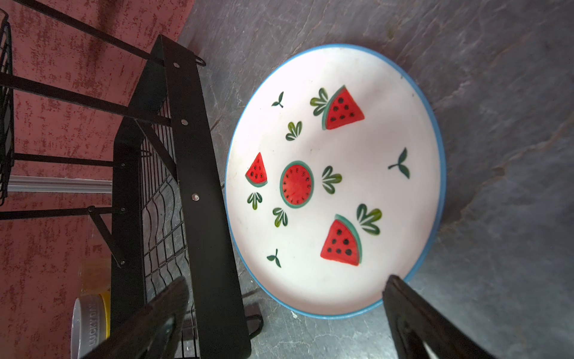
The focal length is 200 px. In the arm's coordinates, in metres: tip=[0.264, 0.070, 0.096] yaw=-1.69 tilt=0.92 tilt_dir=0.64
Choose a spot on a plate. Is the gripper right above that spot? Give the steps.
Plate: at (335, 178)
Spot straight below the gripper: (350, 258)
Gap right in the image ≈ -0.009 m
Gap up in the image ≈ 0.056 m
Image right, in the arm's axes = (cos(yaw), sin(yaw)) = (cos(-1.69), sin(-1.69)) = (-0.119, -0.993)
Image up, in the arm's axes = (-sin(yaw), cos(yaw)) = (0.993, -0.119)
Move = gap right × image right + gap up × image up = -0.009 × (-0.119, -0.993) + 0.056 × (0.993, -0.119) = (0.057, 0.002) m
Target = tip + move = (0.264, 0.070) + (0.057, 0.002) = (0.321, 0.072) m
Distance to move = √(0.057² + 0.002²) = 0.057 m
Lined up (within 0.02 m)? 0.057 ≥ 0.02, so no
